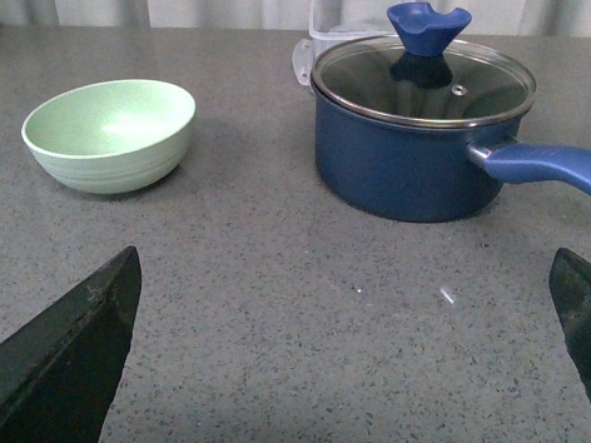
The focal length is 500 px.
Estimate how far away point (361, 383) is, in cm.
26.0
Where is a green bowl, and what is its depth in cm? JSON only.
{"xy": [103, 137], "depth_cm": 45.3}
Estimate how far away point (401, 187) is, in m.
0.352
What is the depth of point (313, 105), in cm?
54.2
